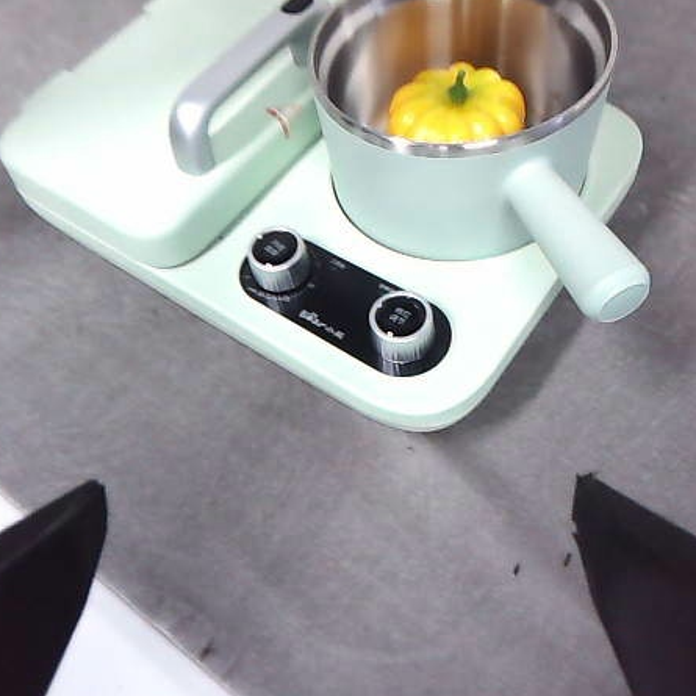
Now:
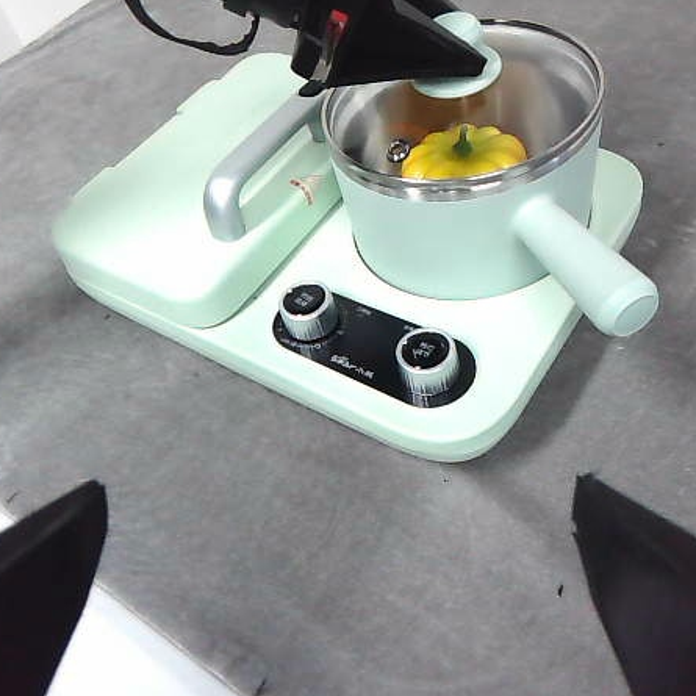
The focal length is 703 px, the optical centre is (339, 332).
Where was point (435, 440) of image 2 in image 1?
[404, 411]
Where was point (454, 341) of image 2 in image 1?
[431, 308]
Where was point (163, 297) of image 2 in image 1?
[121, 232]
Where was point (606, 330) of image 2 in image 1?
[591, 316]
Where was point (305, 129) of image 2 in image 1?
[286, 50]
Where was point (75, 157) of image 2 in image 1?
[30, 50]
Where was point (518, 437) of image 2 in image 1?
[487, 406]
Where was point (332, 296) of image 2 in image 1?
[305, 245]
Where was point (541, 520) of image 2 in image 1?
[503, 495]
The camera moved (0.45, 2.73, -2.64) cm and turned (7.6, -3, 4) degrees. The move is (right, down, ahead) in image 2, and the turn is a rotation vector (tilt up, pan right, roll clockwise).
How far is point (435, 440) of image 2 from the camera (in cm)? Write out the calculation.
Same point in image 1: (404, 411)
Lens distortion: small
With the camera's turn undone = (404, 411) rotated by (-7.6, 3, -4) degrees = (452, 502)
Shift in y = 502 - 440 = 62 px
Pixels from centre = 502 - 332 = 170 px
Depth = (focal length × move down - pixels from centre × move ahead) / shift = (703 × 2.73 - 170 × (-2.64)) / 62 = (1919.19 - (-448.8)) / 62 = 2367.99 / 62 = 38.2 cm
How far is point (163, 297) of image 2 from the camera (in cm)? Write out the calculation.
Same point in image 1: (121, 232)
Lens distortion: small
With the camera's turn undone = (121, 232) rotated by (-7.6, 3, -4) degrees = (159, 340)
Shift in y = 340 - 297 = 43 px
Pixels from centre = 340 - 332 = 8 px
Depth = (focal length × move down - pixels from centre × move ahead) / shift = (703 × 2.73 - 8 × (-2.64)) / 43 = (1919.19 - (-21.12)) / 43 = 1940.31 / 43 = 45.1 cm
